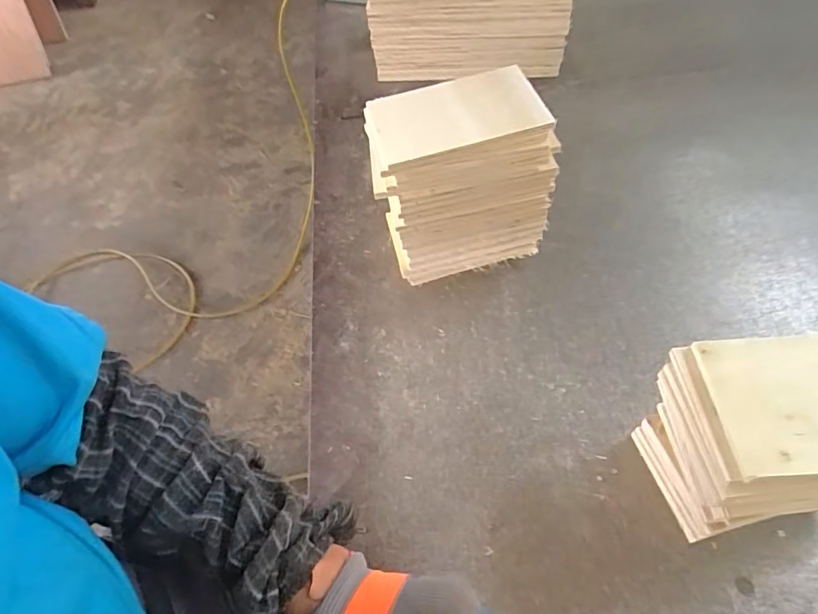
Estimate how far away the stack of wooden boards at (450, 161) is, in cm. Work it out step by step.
Edges: (373, 196), (560, 150)
Physical size ≈ 24.4 cm
Size in the image = √((560 - 373)² + (196 - 150)²) = 193 px
Focal length ≈ 510 px
Depth = focal length · physical size / size in the image = 510 · 24.4 / 193 = 64.5 cm
